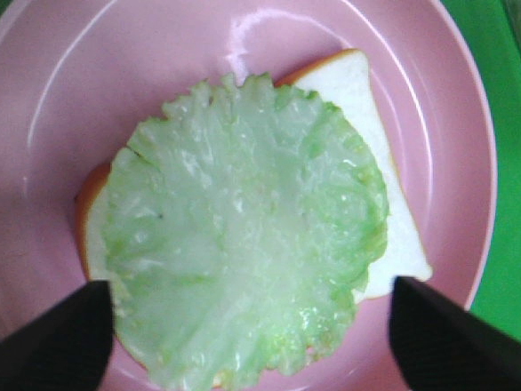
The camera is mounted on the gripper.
Is the plate at pixel <68, 75> leftward or rightward of the gripper?
(a) right
(b) left
(b)

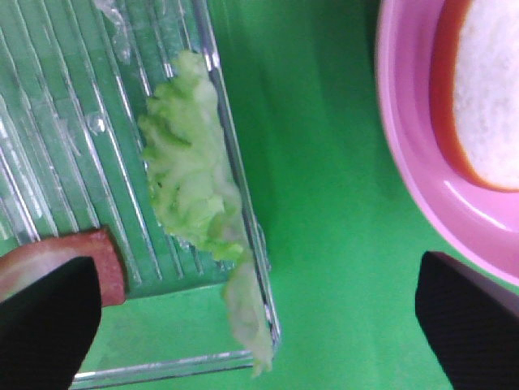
Is the plate at pixel <476, 218> leftward or rightward of the gripper?
(a) right
(b) left
(a)

